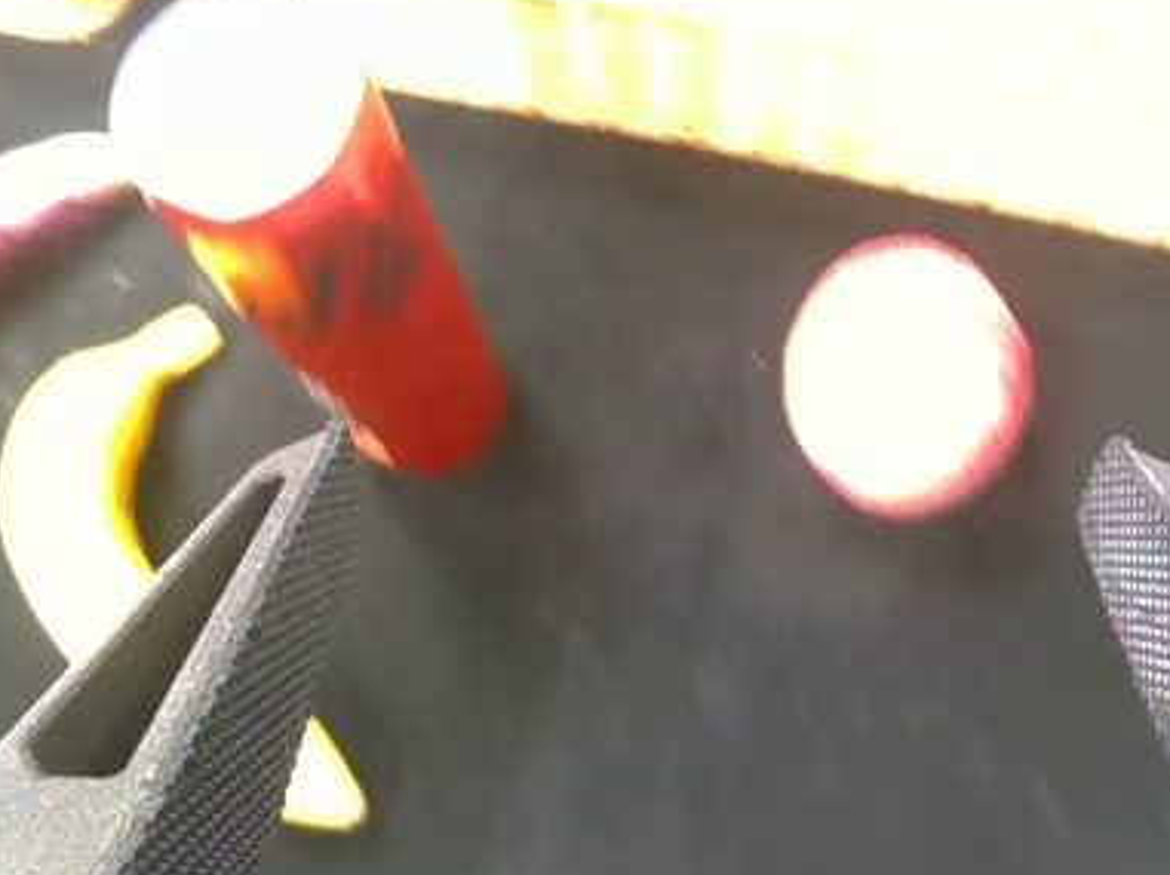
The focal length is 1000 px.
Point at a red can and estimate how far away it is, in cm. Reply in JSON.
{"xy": [247, 112], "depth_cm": 20.4}
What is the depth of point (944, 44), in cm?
29.5
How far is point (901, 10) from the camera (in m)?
0.377
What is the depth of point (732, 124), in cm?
35.4
